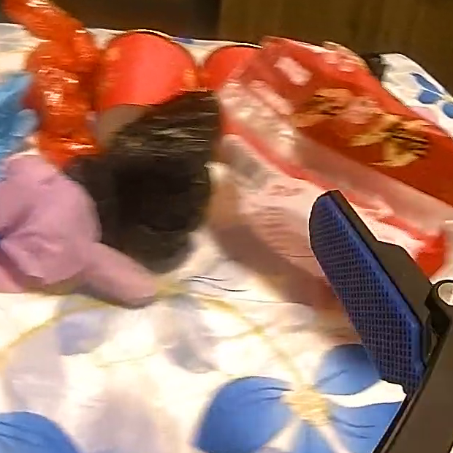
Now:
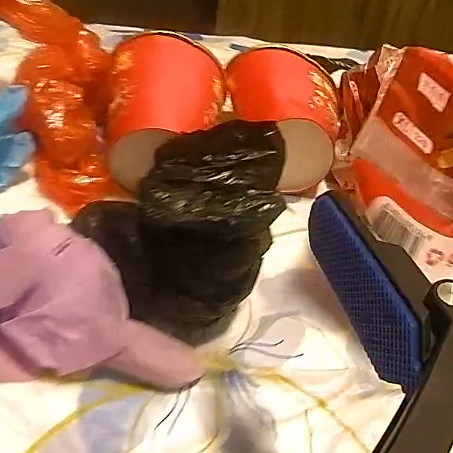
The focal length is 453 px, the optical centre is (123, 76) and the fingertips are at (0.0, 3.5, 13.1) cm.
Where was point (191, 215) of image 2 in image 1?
[144, 154]
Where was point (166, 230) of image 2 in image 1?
[132, 171]
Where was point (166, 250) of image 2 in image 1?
[132, 188]
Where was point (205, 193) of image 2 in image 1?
[160, 142]
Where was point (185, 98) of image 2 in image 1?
[160, 82]
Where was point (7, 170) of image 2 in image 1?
[14, 139]
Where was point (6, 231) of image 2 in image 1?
[8, 170]
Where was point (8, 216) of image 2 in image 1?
[10, 161]
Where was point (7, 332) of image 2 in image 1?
[3, 247]
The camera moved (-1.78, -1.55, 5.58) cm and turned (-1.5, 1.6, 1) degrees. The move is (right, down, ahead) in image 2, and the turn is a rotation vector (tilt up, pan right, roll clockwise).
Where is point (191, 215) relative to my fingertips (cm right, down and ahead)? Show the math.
In image 1: (144, 154)
Lens distortion: too large to triangulate
Depth ≈ 13.6 cm
Right of the camera ≈ 2.1 cm
Down from the camera ≈ 4.4 cm
Offset = (right, down, depth) − fingertips = (2.1, 4.4, 13.6) − (0.0, 3.5, 13.1) = (2.1, 0.9, 0.5) cm
Between the fingers? maybe
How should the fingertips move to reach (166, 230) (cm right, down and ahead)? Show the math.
In image 1: (132, 171)
Lens distortion: too large to triangulate
Depth ≈ 15.4 cm
Right of the camera ≈ 1.5 cm
Down from the camera ≈ 5.5 cm
Offset = (right, down, depth) − fingertips = (1.5, 5.5, 15.4) − (0.0, 3.5, 13.1) = (1.5, 2.0, 2.3) cm
Between the fingers? no
